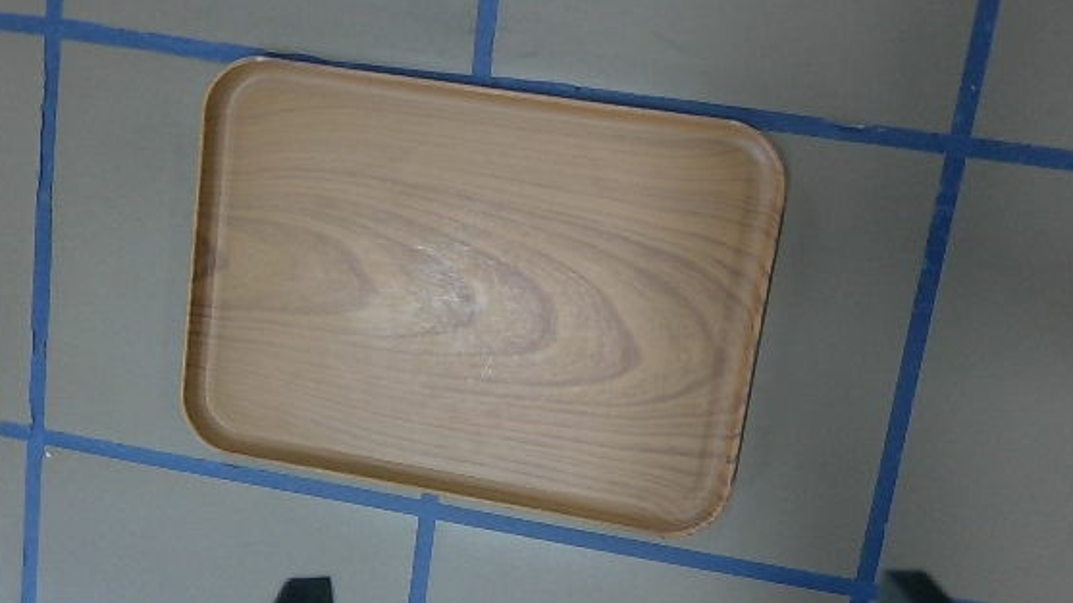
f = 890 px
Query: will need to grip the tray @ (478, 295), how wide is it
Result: 0.315 m
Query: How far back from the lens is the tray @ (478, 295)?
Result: 0.487 m
